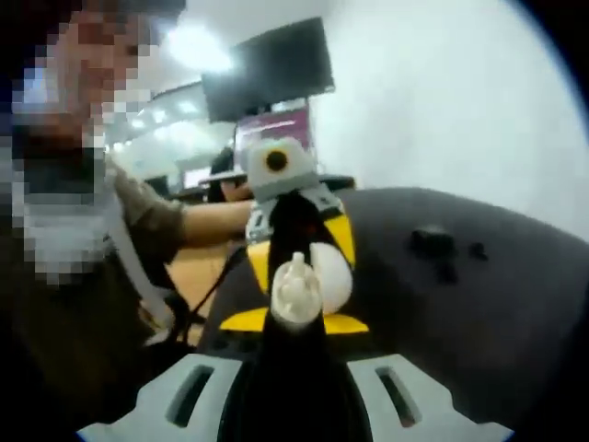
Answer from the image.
**Question:** Determine whether point (253, 258) or point (412, 188) is closer to the camera.
**Answer:** point (253, 258)

**Question:** How far off is point (156, 237) from whoever took this picture? Report lengths in cm. Leave out the unit.
**Answer:** 29.9

**Question:** how far away is point (176, 100) from the camera in this shot
Report lengths in cm. Leave out the unit.
**Answer:** 194.1

**Question:** Measure how much further back point (172, 193) is relative to point (458, 206). Report lengths in cm. Leave out the unit.
**Answer:** 154.2

**Question:** Can you tell how far point (343, 130) is from the camera? Report lengths in cm. Leave out the unit.
**Answer:** 133.3

**Question:** Please determine how far apart point (156, 237) and point (412, 188) are. Report lengths in cm. Leave out the unit.
**Answer:** 85.3

**Question:** Could you tell me how far apart point (176, 100) and point (172, 193) really are? Report lengths in cm. Leave out the unit.
**Answer:** 138.9

